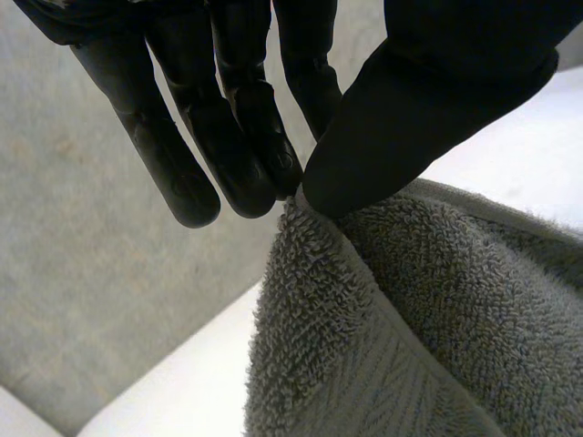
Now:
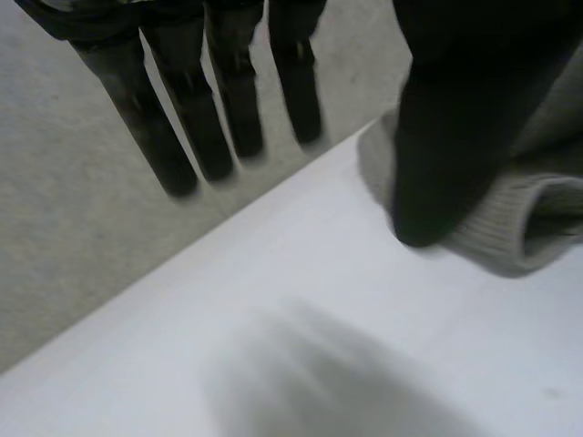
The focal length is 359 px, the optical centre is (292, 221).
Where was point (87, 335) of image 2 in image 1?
[199, 359]
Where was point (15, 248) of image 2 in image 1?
[133, 285]
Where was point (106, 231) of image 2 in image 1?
[201, 265]
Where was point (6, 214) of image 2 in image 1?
[124, 257]
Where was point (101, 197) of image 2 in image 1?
[196, 235]
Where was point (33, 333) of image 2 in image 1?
[150, 353]
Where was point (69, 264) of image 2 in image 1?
[174, 295]
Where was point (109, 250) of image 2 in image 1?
[205, 281]
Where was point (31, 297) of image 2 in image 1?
[147, 324]
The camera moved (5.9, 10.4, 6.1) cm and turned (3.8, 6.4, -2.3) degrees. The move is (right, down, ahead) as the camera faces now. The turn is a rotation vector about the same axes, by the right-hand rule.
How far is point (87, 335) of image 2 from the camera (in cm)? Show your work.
Same point in image 1: (199, 359)
Lens distortion: small
Without the rotation = (199, 359) rotated by (-3.8, -6.4, 2.3) degrees = (145, 388)
Shift in x = 145 - 87 = 58 px
Pixels from centre = 145 - 292 = -147 px
Depth = (focal length * move right - pixels from centre * move ahead) / shift = (359 * 5.9 - (-147) * 6.1) / 58 = (2118.1 - (-896.7)) / 58 = 3014.8 / 58 = 52.0 cm
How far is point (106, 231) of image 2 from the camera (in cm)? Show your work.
Same point in image 1: (201, 265)
Lens distortion: small
Without the rotation = (201, 265) rotated by (-3.8, -6.4, 2.3) degrees = (153, 287)
Shift in y = 287 - 231 = 56 px
Pixels from centre = 287 - 221 = 66 px
Depth = (focal length * move down - pixels from centre * move ahead) / shift = (359 * 10.4 - 66 * 6.1) / 56 = (3733.6 - 402.6) / 56 = 3331 / 56 = 59.5 cm
